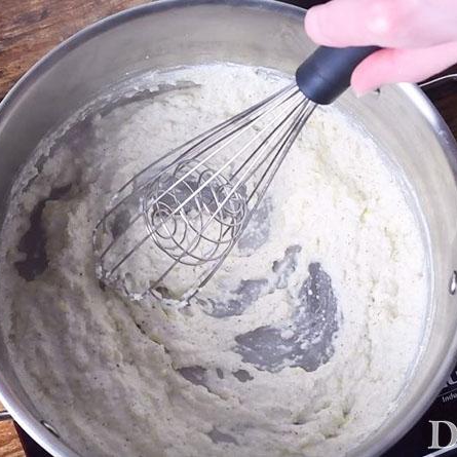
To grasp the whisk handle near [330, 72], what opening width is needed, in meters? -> 0.02 m
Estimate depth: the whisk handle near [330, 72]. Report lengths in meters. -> 0.55 m
